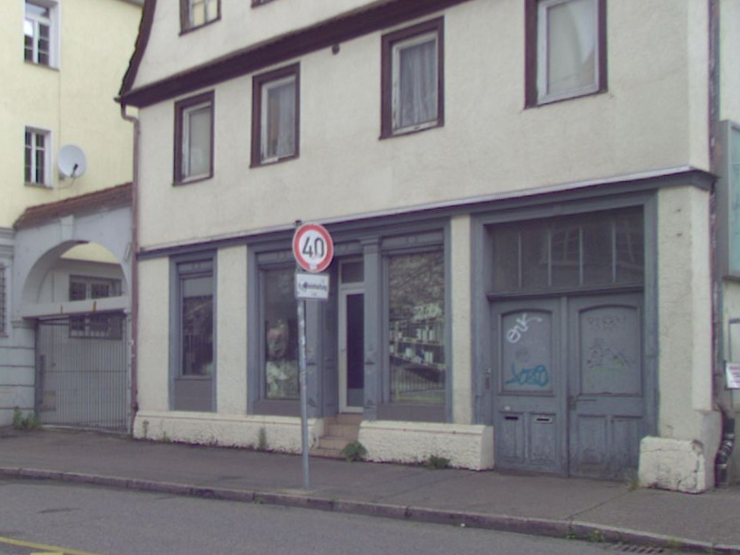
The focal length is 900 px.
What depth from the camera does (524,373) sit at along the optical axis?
42.4ft

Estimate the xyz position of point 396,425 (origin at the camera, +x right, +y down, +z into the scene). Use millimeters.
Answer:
(357, 2134, 13621)

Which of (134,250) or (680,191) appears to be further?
(134,250)

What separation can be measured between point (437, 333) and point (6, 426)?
11.0m

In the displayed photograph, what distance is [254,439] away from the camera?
49.3 feet

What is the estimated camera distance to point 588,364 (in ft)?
40.7

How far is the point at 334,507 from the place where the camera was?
33.3ft

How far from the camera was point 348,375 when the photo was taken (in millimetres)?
14984

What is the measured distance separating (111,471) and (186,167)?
658 cm

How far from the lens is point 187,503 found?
398 inches

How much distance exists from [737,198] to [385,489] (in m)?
5.56

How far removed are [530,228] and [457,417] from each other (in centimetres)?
270

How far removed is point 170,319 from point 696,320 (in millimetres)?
9058

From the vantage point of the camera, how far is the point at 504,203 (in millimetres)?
12919

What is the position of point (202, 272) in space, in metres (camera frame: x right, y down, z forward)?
(-3.05, -0.12, 16.39)

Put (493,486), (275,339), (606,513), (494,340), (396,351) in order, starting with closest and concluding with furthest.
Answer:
(606,513), (493,486), (494,340), (396,351), (275,339)

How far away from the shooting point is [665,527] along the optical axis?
9117 millimetres

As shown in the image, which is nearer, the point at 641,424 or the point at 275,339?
the point at 641,424

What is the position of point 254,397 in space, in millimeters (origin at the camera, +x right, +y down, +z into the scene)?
(-1963, 1998, 15321)

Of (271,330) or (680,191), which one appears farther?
(271,330)

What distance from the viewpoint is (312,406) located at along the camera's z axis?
1455 centimetres

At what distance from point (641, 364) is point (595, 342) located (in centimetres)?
63

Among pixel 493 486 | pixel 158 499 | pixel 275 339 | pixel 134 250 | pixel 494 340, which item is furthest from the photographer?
pixel 134 250
